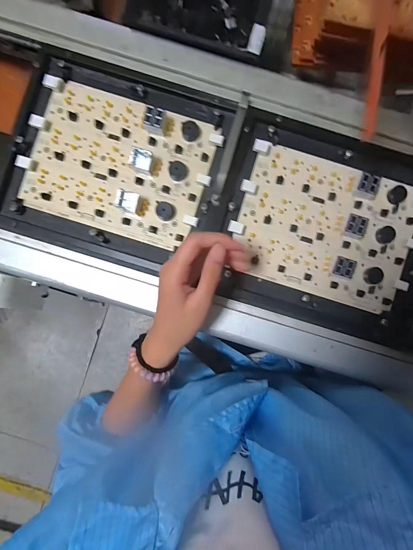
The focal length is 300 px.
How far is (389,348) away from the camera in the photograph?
0.347 m

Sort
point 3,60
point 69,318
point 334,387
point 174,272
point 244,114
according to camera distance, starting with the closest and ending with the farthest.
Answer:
point 174,272 → point 334,387 → point 244,114 → point 3,60 → point 69,318

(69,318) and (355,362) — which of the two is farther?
(69,318)

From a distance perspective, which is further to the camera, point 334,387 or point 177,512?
point 334,387

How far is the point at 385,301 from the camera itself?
352mm

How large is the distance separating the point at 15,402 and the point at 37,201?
3.416 ft

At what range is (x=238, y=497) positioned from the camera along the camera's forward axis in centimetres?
21.2

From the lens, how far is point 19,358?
1.147 metres

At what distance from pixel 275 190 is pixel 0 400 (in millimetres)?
1255

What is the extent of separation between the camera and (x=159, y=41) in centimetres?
39.6

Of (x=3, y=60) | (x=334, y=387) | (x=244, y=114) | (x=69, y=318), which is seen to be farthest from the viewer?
(x=69, y=318)

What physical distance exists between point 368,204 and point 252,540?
364 millimetres

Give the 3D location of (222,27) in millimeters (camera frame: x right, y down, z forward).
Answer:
(27, -355, 449)

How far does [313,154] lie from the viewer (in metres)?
0.376

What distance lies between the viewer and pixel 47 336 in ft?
3.749

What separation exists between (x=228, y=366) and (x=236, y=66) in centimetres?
41.3

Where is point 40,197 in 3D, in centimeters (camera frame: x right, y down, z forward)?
(-20.2, -9.4, 39.7)

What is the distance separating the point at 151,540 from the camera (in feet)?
0.600

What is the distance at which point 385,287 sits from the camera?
13.98 inches

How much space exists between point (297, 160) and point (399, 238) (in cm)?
16.3

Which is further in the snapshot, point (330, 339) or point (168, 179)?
point (168, 179)

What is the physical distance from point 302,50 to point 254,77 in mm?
131

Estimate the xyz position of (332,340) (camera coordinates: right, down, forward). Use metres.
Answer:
(0.158, 0.082, 0.350)
